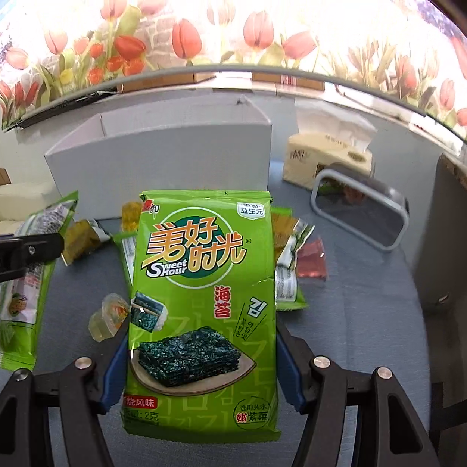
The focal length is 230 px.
### What is the distance between the camera and the white box at (211, 140)?
(a) 0.232 m
(b) 0.077 m
(c) 0.044 m
(d) 0.134 m
a

### How do the tissue box at (311, 152) and the front-up seaweed packet at (201, 378) compare, which is closer to the camera?
(a) the tissue box
(b) the front-up seaweed packet
b

### Would you mind estimating how wide the front-up seaweed packet at (201, 378) is?
(a) 0.135 m
(b) 0.062 m
b

